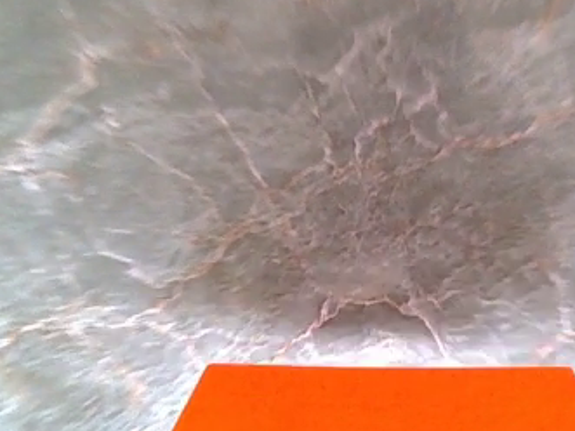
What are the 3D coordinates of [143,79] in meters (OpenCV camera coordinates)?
(-0.024, -0.023, 0.120)

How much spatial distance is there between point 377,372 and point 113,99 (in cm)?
6.8

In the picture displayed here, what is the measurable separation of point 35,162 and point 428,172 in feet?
0.224

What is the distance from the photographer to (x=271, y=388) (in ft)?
0.270

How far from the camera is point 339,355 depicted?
0.126 metres

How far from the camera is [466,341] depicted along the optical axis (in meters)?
0.123

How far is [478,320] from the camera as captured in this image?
12.1 cm

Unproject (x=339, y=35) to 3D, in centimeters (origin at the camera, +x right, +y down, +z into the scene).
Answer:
(0.9, -3.0, 11.4)

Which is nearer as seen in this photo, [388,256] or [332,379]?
[332,379]

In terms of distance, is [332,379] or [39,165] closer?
[332,379]

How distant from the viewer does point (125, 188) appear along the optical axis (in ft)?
0.409

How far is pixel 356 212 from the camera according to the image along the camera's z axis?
120 millimetres

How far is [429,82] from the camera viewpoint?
4.49 inches

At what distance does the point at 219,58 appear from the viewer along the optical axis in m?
0.118

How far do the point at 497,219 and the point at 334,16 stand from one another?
0.045m

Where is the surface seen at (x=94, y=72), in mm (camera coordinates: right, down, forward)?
(-32, -24, 121)

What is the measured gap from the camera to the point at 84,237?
5.02 inches

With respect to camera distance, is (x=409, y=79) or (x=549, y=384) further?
(x=409, y=79)

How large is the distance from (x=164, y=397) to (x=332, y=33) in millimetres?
74

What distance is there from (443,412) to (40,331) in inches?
3.34

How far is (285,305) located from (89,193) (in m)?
0.040
